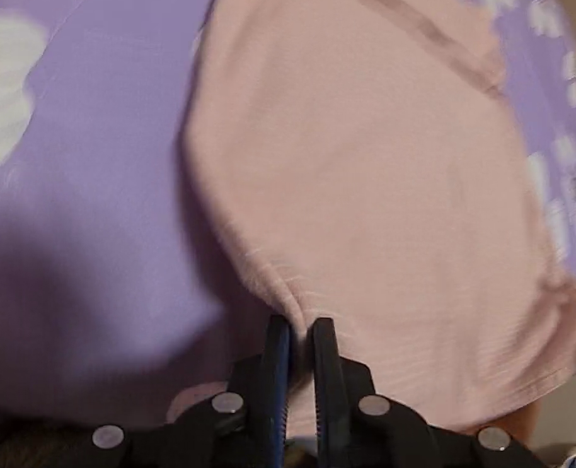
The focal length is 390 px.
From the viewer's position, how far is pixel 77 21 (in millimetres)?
129

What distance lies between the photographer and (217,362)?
0.136 meters

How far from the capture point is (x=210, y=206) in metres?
0.138

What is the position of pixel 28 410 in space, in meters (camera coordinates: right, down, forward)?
(-0.083, 0.056, 0.093)

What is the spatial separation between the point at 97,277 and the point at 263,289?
2.27 inches

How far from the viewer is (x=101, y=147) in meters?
0.128

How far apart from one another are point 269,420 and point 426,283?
0.515 feet

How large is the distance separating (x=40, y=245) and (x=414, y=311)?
177 mm

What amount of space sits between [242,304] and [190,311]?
0.071 feet

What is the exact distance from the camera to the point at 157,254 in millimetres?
133

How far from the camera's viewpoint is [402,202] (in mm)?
212

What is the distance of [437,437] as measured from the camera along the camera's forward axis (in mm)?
68

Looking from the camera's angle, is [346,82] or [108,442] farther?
[346,82]

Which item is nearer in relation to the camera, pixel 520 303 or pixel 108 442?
pixel 108 442

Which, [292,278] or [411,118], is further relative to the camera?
[411,118]

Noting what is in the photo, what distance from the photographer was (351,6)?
0.802 ft

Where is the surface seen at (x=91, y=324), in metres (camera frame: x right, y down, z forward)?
(-0.065, 0.030, 0.113)
